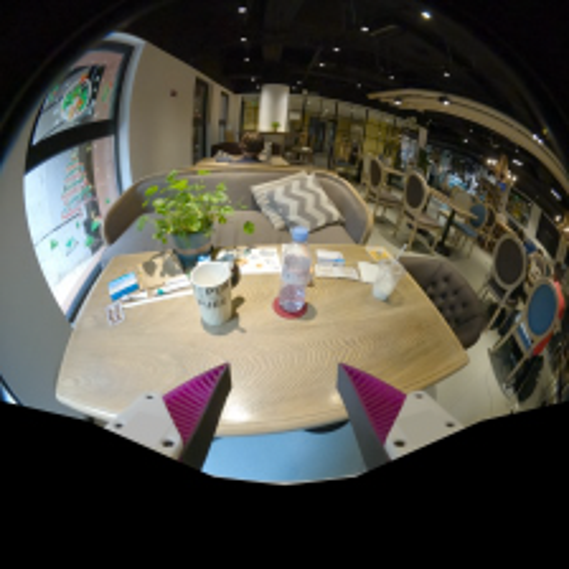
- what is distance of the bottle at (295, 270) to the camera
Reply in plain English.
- It's 48.4 cm away.
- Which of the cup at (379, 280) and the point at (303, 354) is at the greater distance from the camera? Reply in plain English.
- My answer is the cup at (379, 280).
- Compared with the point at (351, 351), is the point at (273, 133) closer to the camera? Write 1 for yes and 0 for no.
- 0
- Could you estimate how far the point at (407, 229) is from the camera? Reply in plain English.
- I'd say 314.0 cm.
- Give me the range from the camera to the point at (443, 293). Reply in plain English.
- I'd say 94.1 cm.
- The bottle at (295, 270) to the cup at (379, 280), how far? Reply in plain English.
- My estimate is 29.5 cm.
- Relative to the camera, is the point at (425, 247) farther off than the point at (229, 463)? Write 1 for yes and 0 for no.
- 1
